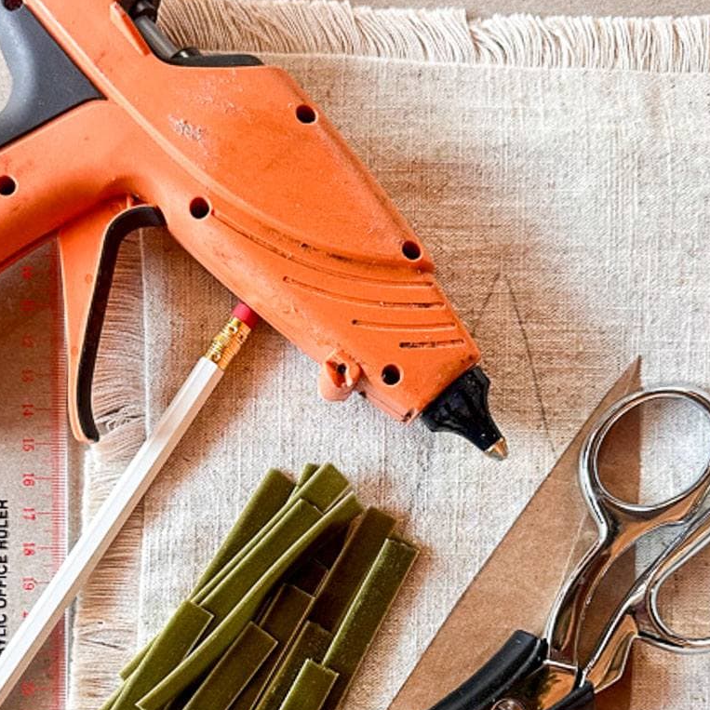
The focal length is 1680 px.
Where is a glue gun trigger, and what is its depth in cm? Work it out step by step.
Pixel: (92, 294)
Endpoints: (75, 436), (111, 200)
Apparent size = sqrt((111 - 75)^2 + (436 - 200)^2) = 239 px
Physical size ≈ 6.5 cm
Depth = focal length * physical size / apparent size = 1680 * 6.5 / 239 = 45.7 cm
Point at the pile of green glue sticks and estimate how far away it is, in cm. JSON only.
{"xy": [224, 701], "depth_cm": 46.9}
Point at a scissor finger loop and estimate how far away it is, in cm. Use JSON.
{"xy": [668, 506], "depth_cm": 46.1}
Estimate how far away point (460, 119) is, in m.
0.485
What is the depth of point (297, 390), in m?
0.479
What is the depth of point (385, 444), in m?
0.479
